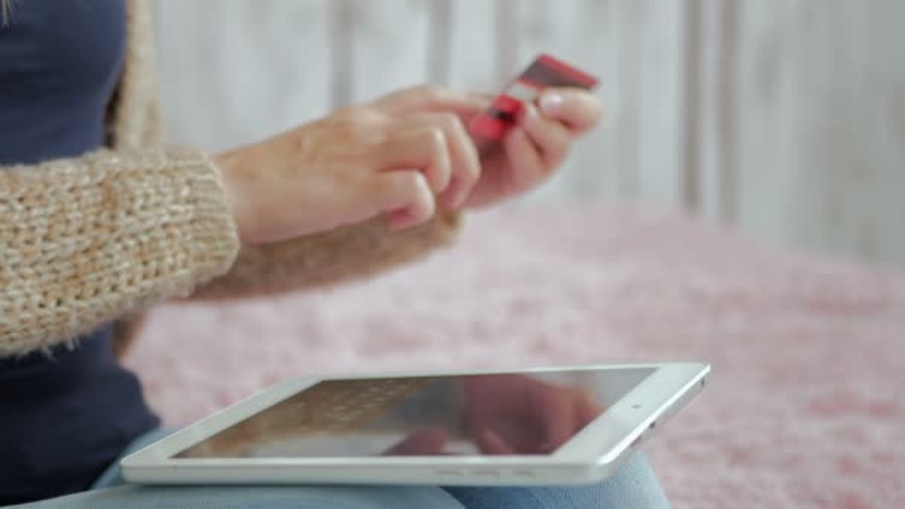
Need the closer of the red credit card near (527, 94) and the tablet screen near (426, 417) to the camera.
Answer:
The tablet screen is closest.
